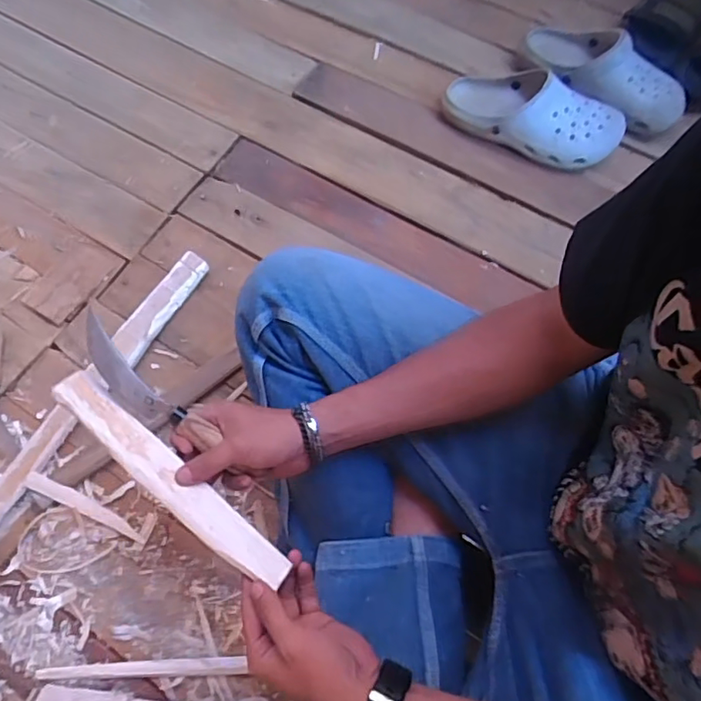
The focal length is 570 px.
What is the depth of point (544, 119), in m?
0.831
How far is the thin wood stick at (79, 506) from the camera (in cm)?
67.8
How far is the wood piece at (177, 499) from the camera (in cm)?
48.6
